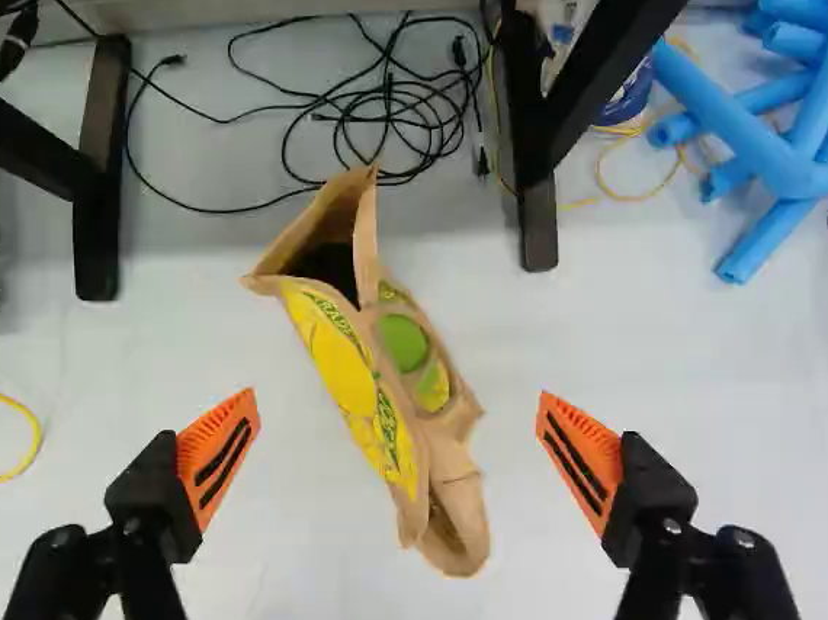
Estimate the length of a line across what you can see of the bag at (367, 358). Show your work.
True span ≈ 44.4 cm
Edge pixels: (303, 213), (463, 576)
Apparent span = sqrt((463 - 303)^2 + (576 - 213)^2) = 397 px
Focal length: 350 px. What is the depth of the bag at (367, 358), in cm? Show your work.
Depth = focal length * true span / apparent span = 350 * 44.4 / 397 = 39.1 cm
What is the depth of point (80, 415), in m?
0.669
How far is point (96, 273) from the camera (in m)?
0.669
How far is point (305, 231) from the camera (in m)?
0.424
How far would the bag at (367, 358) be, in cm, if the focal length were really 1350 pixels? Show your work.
Depth = focal length * true span / apparent span = 1350 * 44.4 / 397 = 151.0 cm
